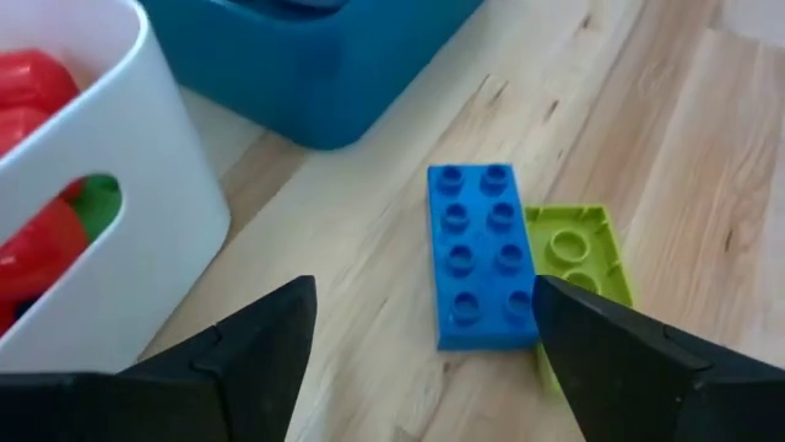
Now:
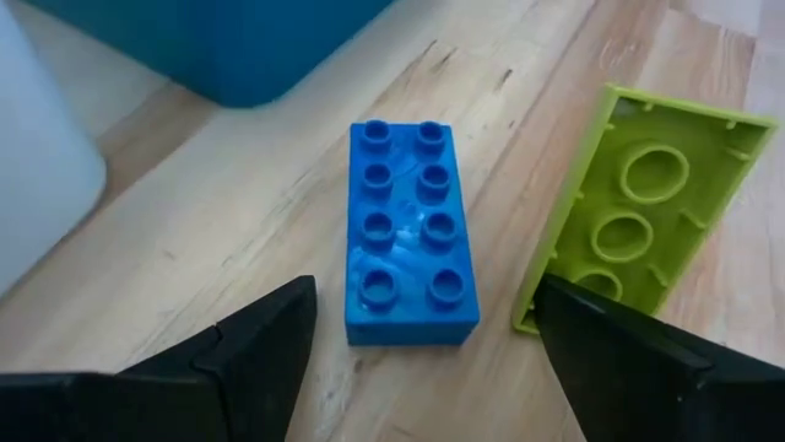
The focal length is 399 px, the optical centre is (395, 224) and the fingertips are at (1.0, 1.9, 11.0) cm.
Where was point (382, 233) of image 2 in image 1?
[464, 262]
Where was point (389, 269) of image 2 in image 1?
[473, 291]
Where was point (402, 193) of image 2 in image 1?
[477, 227]
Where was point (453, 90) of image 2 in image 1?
[507, 123]
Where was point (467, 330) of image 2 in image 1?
[537, 339]
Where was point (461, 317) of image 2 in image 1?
[532, 328]
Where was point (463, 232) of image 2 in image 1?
[528, 259]
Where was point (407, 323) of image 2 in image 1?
[489, 334]
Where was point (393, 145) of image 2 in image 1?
[465, 185]
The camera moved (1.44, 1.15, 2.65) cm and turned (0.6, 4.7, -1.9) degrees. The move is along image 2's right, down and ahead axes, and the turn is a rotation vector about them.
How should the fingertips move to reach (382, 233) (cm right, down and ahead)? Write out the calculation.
In image 1: (464, 262)
Lens distortion: small
Without the rotation = (464, 262) rotated by (-0.6, -4.7, 1.9) degrees = (429, 268)
Parallax in x = 429 − 382 = 47 px
Pixels from centre = 429 − 395 = 34 px
Depth = (focal length × move right − pixels from centre × move ahead) / parallax = (399 × 1.44 − 34 × 2.65) / 47 = (574.56 − 90.1) / 47 = 484.46 / 47 = 10.3 cm
Right of the camera = (x − centre x) × depth / focal length = (382 − 395) × 10.3 / 399 = -0.3 cm
Down from the camera = (y − centre y) × depth / focal length = (233 − 224) × 10.3 / 399 = 0.2 cm
From the fingertips = (right, down, depth) − fingertips = (-0.3, 0.2, 10.3) − (1.0, 1.9, 11.0) = (-1.3, -1.7, -0.7) cm
Would closing now pinch that exact spot? maybe
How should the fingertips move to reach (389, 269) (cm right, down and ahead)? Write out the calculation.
In image 1: (473, 291)
Lens distortion: small
Without the rotation = (473, 291) rotated by (-0.6, -4.7, 1.9) degrees = (437, 296)
Parallax in x = 437 − 389 = 48 px
Pixels from centre = 437 − 395 = 42 px
Depth = (focal length × move right − pixels from centre × move ahead) / parallax = (399 × 1.44 − 42 × 2.65) / 48 = (574.56 − 111.3) / 48 = 463.26 / 48 = 9.7 cm
Right of the camera = (x − centre x) × depth / focal length = (389 − 395) × 9.7 / 399 = -0.1 cm
Down from the camera = (y − centre y) × depth / focal length = (269 − 224) × 9.7 / 399 = 1.1 cm
From the fingertips = (right, down, depth) − fingertips = (-0.1, 1.1, 9.7) − (1.0, 1.9, 11.0) = (-1.1, -0.8, -1.3) cm
Would closing now pinch that exact spot? maybe
